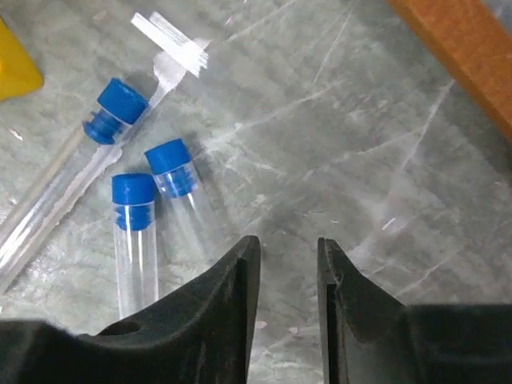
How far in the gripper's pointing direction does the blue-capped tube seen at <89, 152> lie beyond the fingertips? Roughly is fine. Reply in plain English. That'd be 19 mm.
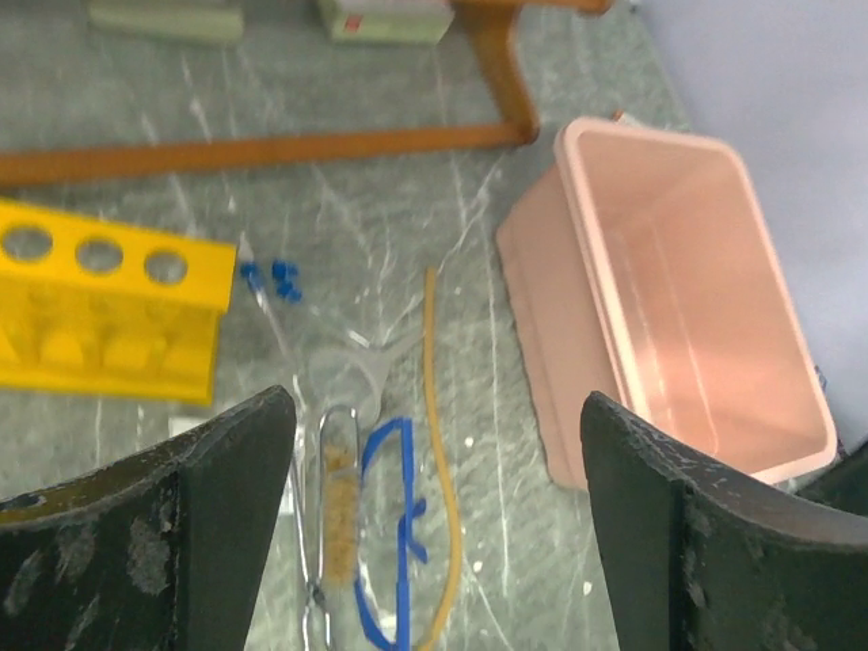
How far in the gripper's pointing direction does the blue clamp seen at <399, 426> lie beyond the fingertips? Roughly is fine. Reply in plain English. That'd be 125 mm.
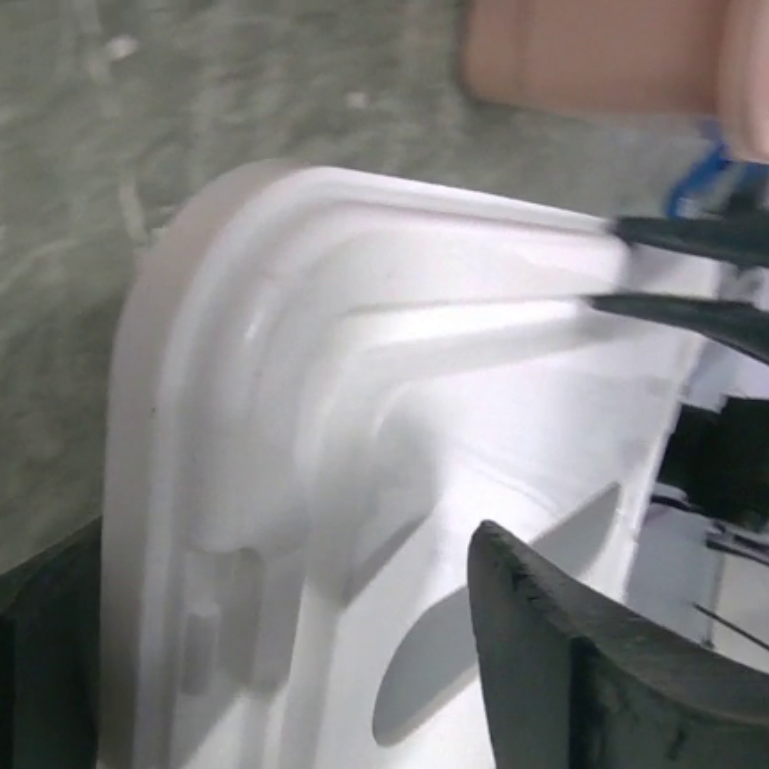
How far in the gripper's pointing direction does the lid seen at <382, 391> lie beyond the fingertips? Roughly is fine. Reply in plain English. That'd be 11 mm.
